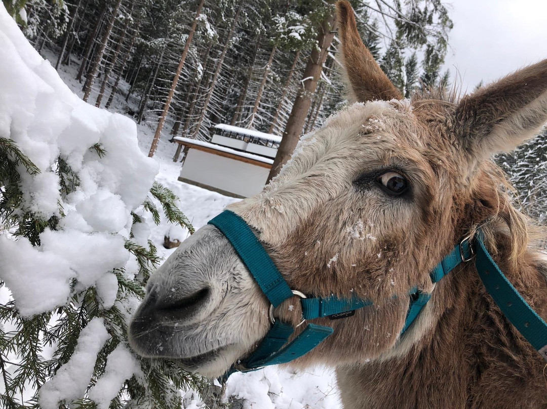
How much jaw opening does the metal ring on halter near <272, 308> require? Measure in cm. -> Somewhere near 5.0 cm.
Compute the depth of the metal ring on halter near <272, 308> in camera coordinates. Measure in cm. -> Approximately 45.2 cm.
